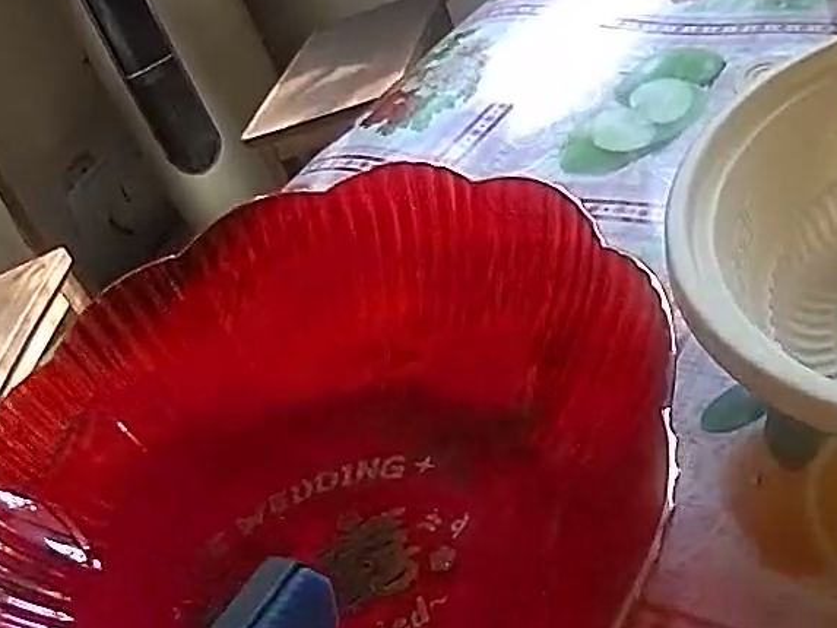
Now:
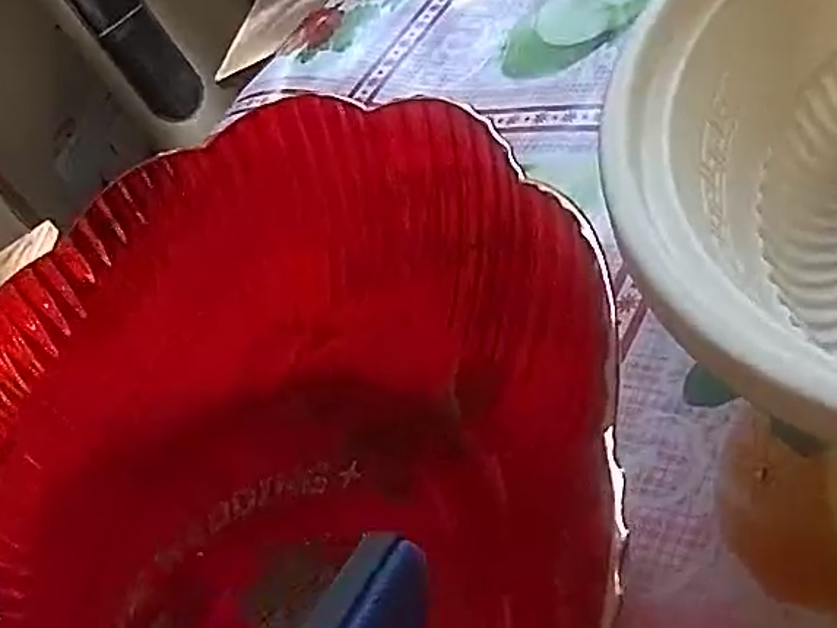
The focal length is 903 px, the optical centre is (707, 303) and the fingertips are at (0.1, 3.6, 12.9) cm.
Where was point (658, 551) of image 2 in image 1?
[673, 532]
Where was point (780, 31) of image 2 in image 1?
[799, 158]
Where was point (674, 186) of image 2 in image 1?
[717, 264]
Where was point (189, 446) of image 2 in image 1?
[284, 429]
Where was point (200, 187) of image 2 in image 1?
[309, 227]
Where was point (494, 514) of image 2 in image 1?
[550, 494]
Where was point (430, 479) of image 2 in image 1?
[496, 473]
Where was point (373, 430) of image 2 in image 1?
[448, 433]
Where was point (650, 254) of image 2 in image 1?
[705, 301]
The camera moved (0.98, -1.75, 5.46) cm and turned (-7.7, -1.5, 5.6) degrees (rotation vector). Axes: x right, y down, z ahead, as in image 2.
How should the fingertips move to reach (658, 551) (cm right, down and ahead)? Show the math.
In image 1: (673, 532)
Lens distortion: small
Without the rotation = (673, 532) rotated by (7.7, 1.5, -5.6) degrees = (713, 407)
Disparity in y = 407 - 551 = -144 px
Pixels from centre = 407 - 303 = 104 px
Depth = (focal length * move down - pixels from centre * move ahead) / disparity = (903 * (-1.75) - 104 * 5.46) / (-144) = (-1580.25 - 567.84) / (-144) = -2148.09 / (-144) = 14.9 cm
Right of the camera = (x - centre x) * depth / focal length = (658 - 707) * 14.9 / 903 = -0.8 cm
Down from the camera = (y - centre y) * depth / focal length = (551 - 303) * 14.9 / 903 = 4.1 cm
Offset = (right, down, depth) - fingertips = (-0.8, 4.1, 14.9) - (0.1, 3.6, 12.9) = (-0.9, 0.5, 2.0) cm
Is that point where the fingertips would close? no
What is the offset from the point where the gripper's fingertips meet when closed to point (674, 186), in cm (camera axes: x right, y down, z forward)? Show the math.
In image 1: (717, 264)
Lens distortion: small
Without the rotation = (717, 264) rotated by (7.7, 1.5, -5.6) degrees = (731, 139)
Disparity in x = 731 - 674 = 57 px
Pixels from centre = 731 - 707 = 24 px
Depth = (focal length * move right - pixels from centre * move ahead) / disparity = (903 * 0.98 - 24 * 5.46) / 57 = (884.94 - 131.04) / 57 = 753.9 / 57 = 13.2 cm
Right of the camera = (x - centre x) * depth / focal length = (674 - 707) * 13.2 / 903 = -0.5 cm
Down from the camera = (y - centre y) * depth / focal length = (186 - 303) * 13.2 / 903 = -1.7 cm
Offset = (right, down, depth) - fingertips = (-0.5, -1.7, 13.2) - (0.1, 3.6, 12.9) = (-0.6, -5.3, 0.3) cm
Is that point where the fingertips would close? no
